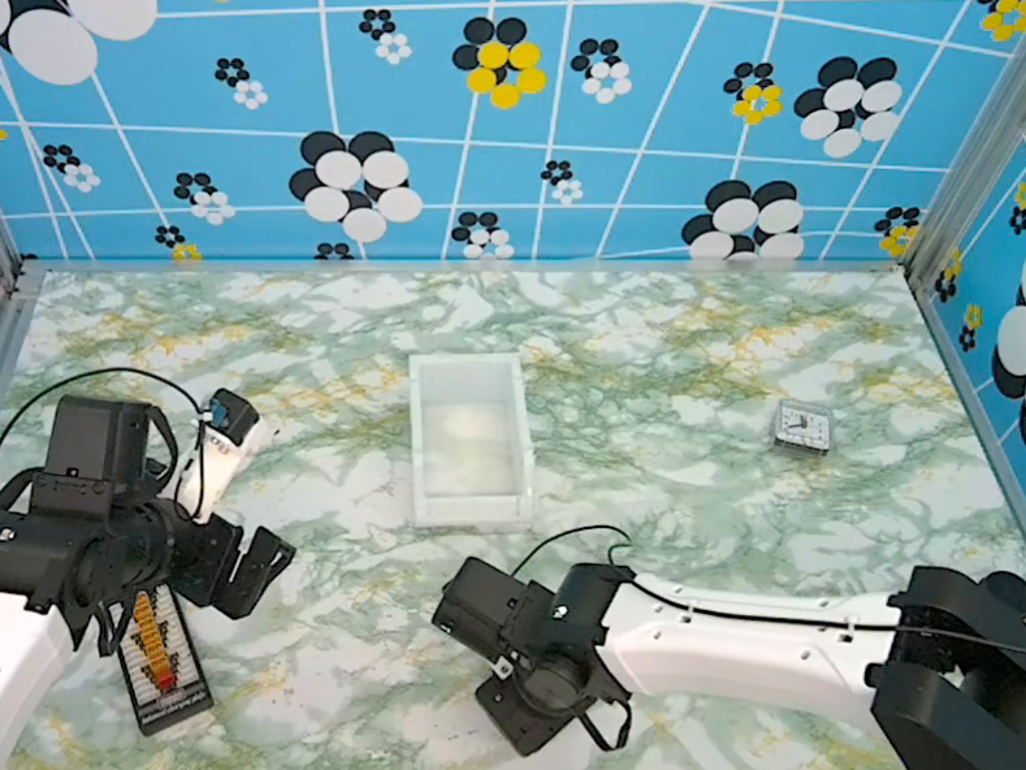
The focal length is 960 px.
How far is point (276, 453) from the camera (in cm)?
105.3
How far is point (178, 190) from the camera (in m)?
1.185
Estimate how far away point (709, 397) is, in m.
1.095
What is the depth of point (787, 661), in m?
0.512
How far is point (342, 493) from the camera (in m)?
1.022
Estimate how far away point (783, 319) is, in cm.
117.0
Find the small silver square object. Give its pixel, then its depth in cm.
(802, 425), 104.2 cm
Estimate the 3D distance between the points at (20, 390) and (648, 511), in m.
0.718
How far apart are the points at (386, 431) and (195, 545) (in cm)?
40.5
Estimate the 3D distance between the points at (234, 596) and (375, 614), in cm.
26.3
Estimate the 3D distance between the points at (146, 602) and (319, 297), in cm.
44.1
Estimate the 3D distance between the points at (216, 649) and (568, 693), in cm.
40.5
